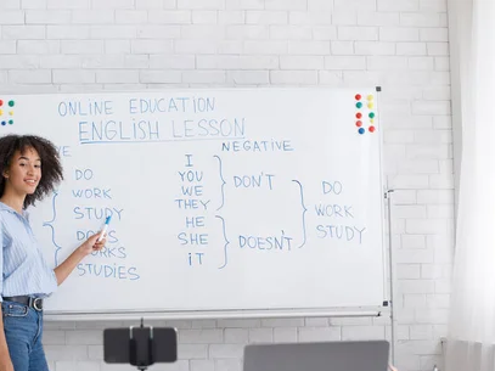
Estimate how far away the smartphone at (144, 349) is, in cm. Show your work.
Edge pixels: (103, 347), (177, 347)
Real size across the line of sight ~ 16.0 cm
Apparent size = 177 - 103 = 74 px
Focal length ~ 790 px
Distance from the camera = focal length * real size / apparent size = 790 * 16.0 / 74 = 170.8 cm
